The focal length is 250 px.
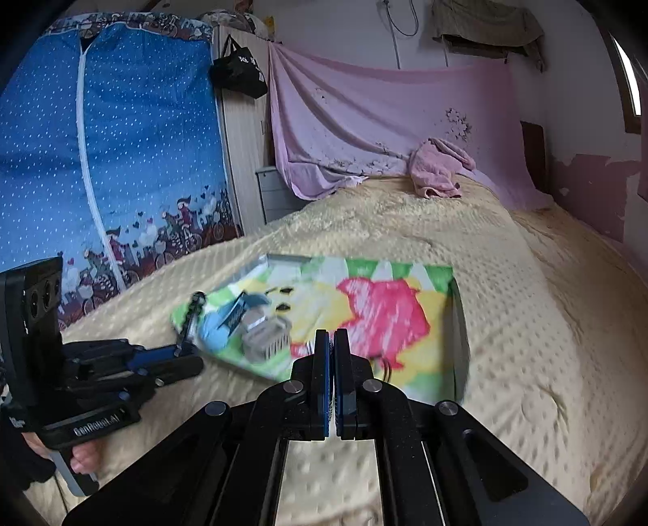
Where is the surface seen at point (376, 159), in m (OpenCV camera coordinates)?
(0.280, -0.625, 1.253)

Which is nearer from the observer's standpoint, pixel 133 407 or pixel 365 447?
pixel 133 407

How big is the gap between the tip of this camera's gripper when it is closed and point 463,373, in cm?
16.3

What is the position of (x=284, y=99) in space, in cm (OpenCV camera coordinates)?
(-27.7, -116.4, 135.7)

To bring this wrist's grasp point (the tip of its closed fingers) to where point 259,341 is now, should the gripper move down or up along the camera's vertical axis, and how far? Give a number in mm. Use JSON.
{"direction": "down", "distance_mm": 41}

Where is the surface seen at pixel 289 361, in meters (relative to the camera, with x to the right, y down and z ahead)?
(-0.042, 0.103, 0.276)

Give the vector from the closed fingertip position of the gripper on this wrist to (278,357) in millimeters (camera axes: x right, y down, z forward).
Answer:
(-58, 64, 153)

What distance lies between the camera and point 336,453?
0.168m

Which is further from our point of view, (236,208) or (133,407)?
(236,208)

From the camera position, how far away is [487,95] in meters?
1.038

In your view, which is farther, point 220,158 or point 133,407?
point 220,158

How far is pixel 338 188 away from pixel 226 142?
2.310 feet

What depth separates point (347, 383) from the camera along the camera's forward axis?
0.085 meters

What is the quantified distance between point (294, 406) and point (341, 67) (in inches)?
75.25

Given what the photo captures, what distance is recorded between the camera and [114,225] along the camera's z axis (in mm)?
650

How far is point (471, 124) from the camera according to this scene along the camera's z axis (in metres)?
1.164

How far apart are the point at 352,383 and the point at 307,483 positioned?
142 millimetres

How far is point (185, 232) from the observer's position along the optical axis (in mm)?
961

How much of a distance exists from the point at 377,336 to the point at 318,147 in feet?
4.382

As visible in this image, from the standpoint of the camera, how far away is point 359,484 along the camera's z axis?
5.57 inches

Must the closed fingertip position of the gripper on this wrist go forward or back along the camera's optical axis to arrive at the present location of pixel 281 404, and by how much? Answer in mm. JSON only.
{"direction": "back", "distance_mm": 56}

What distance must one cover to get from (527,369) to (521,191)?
1338 millimetres

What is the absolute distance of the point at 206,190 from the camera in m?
1.045

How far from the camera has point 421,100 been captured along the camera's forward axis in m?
1.230

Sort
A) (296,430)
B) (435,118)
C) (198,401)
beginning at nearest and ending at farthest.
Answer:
(296,430)
(198,401)
(435,118)

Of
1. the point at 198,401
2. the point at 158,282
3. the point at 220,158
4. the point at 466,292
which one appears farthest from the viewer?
the point at 220,158

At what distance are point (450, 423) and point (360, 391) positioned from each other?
0.034 meters
